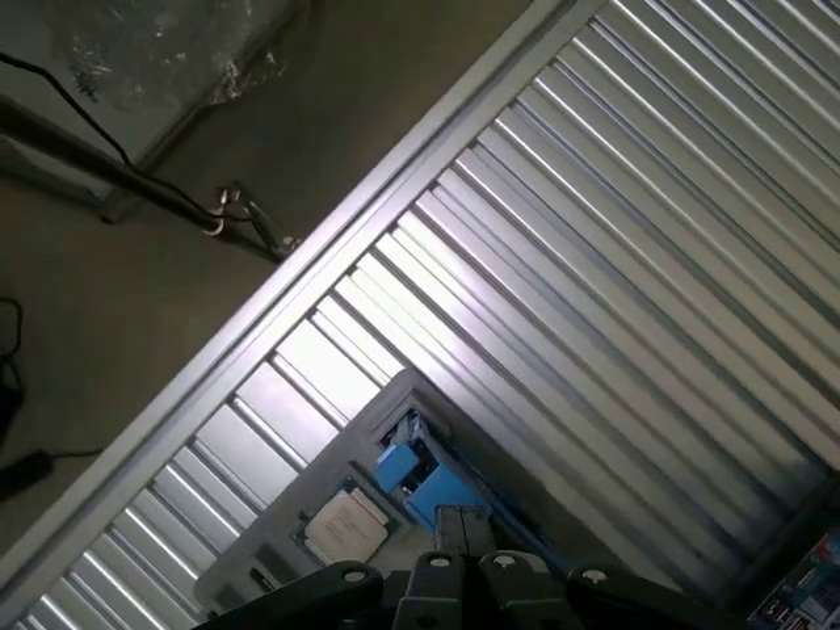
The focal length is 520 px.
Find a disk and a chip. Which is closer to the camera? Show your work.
Disk: at (410, 470), depth ≈ 18.3 cm
Chip: at (343, 526), depth ≈ 31.9 cm
Comparison: 18.3 < 31.9
Answer: disk
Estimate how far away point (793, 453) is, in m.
0.339
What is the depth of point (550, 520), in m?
0.339
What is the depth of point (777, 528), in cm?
33.7
